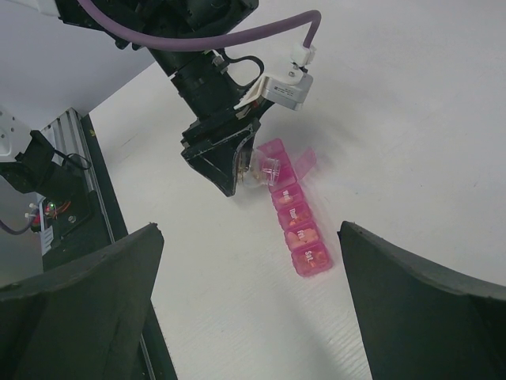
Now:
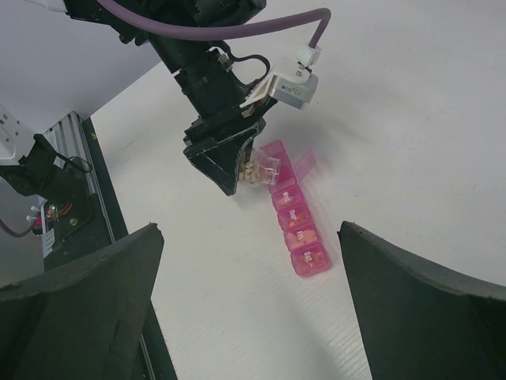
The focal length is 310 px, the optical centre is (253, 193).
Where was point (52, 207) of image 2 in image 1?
[51, 205]
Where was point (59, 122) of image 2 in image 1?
[57, 119]
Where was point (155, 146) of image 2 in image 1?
[154, 143]
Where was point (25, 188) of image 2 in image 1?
[23, 185]
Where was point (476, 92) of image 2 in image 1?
[476, 90]
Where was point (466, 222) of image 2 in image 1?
[465, 221]
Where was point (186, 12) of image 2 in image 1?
moved
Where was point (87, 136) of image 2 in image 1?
[85, 133]
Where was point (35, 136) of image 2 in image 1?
[32, 133]
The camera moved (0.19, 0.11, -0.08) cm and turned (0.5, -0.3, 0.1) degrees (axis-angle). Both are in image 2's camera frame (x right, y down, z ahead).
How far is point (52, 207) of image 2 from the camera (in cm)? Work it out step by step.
Match in image 1: (51, 205)
Lens distortion: small
With the camera's turn undone = (51, 205) rotated by (-0.5, 0.3, -0.1) degrees = (53, 208)
Disparity in x = 53 - 52 = 1 px, too small to triangulate
Depth by eye ≈ 59.5 cm
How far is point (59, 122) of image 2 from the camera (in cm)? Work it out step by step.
Match in image 1: (57, 119)
Lens distortion: small
With the camera's turn undone = (57, 119) rotated by (-0.5, 0.3, -0.1) degrees = (60, 122)
Disparity in x = 60 - 59 = 1 px, too small to triangulate
Depth by eye ≈ 80.2 cm
